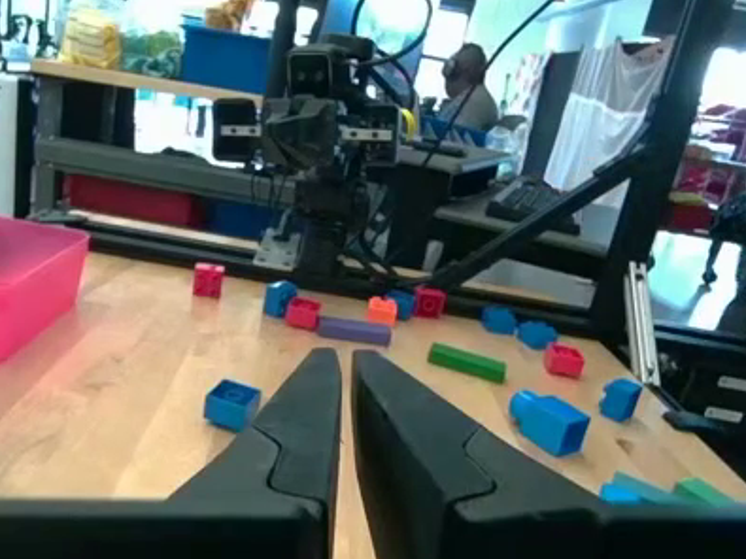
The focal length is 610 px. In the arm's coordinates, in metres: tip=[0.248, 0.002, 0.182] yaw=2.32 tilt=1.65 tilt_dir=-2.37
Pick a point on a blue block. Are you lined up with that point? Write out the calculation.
Blue block: pixel (233, 399)
Going straight down, the gripper lands: below the picture
Offset right in the picture ≈ -0.027 m
Offset up in the picture ≈ 0.304 m
Picture right, in the arm's axes = (cos(yaw), sin(yaw)) = (cos(2.32), sin(2.32)) = (-0.681, 0.732)
Picture up, in the arm's axes = (-sin(yaw), cos(yaw)) = (-0.732, -0.681)
Move = offset right * picture right + offset up * picture up = -0.027 * (-0.681, 0.732) + 0.304 * (-0.732, -0.681) = (-0.204, -0.227) m
New position = tip + move = (0.248, 0.002) + (-0.204, -0.227) = (0.044, -0.225) m
Distance to move = sqrt((-0.204)^2 + (-0.227)^2) = 0.305 m
Lined up (within 0.02 m)? 0.305 >= 0.02, so no
